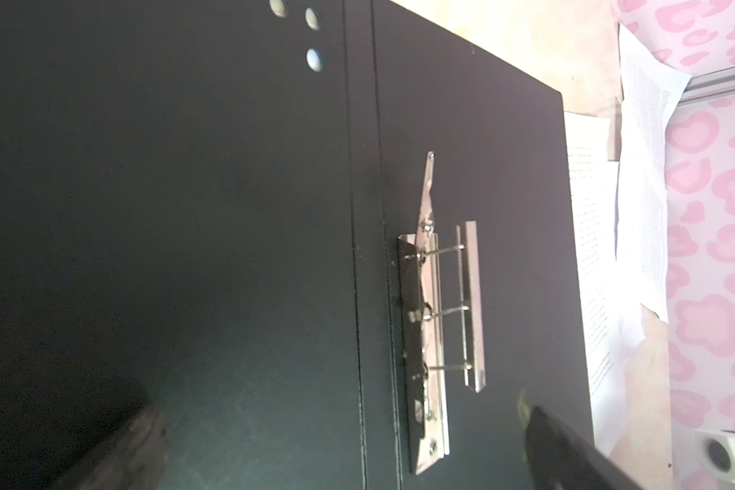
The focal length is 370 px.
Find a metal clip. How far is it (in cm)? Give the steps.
Pixel: (418, 245)
Opposite edges: (402, 314), (481, 310)
Apparent size = √((481 − 402)² + (314 − 310)²) = 79 px
Physical size ≈ 3.4 cm
Depth = focal length × physical size / apparent size = 370 × 3.4 / 79 = 15.9 cm
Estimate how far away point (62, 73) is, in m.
0.089
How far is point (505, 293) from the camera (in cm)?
23.2
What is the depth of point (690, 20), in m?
0.531
